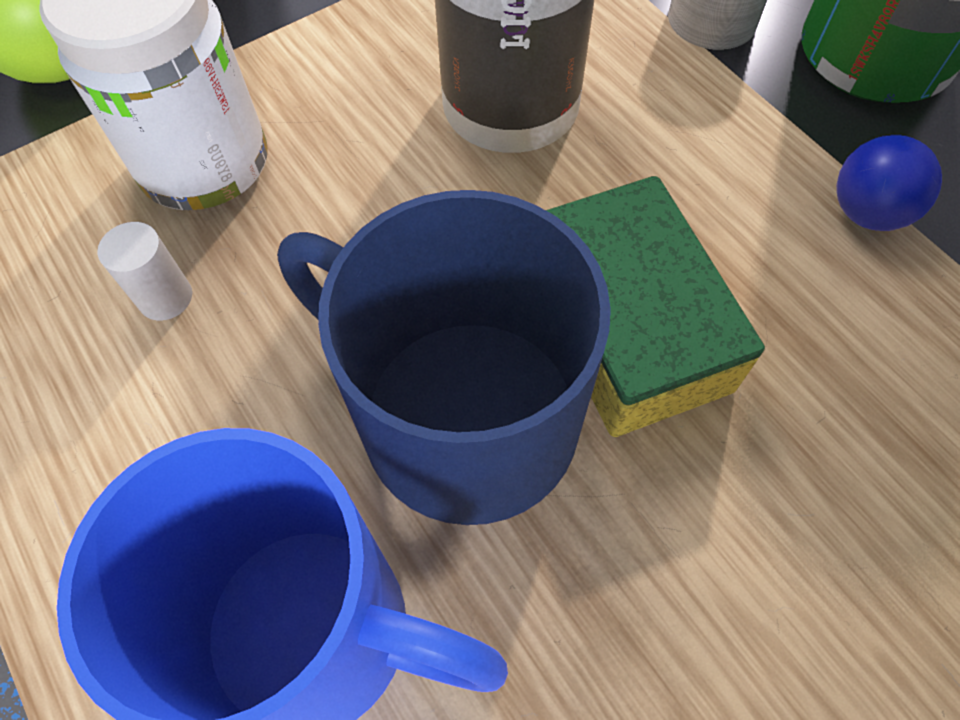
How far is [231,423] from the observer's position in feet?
0.992

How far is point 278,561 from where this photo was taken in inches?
10.78

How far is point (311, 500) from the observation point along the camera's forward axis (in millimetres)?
234

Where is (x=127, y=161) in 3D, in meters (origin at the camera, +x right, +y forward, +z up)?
(-0.149, 0.323, 0.084)

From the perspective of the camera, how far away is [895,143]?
31.2 cm

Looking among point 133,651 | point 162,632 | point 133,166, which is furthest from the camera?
point 133,166

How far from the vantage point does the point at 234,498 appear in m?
0.229

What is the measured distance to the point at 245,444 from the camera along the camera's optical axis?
19.4cm

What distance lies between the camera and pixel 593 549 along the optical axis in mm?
278

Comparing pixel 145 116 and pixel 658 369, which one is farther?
pixel 145 116

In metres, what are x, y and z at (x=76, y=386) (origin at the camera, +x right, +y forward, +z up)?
(-0.164, 0.311, -0.011)

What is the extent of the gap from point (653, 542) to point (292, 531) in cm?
13.1

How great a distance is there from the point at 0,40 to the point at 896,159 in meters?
0.391

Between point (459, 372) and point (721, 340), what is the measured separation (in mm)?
101

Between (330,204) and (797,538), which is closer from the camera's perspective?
(797,538)

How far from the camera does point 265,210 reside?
1.146 ft

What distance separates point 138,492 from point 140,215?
0.197 metres

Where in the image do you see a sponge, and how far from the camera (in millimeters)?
[659,309], 279 millimeters
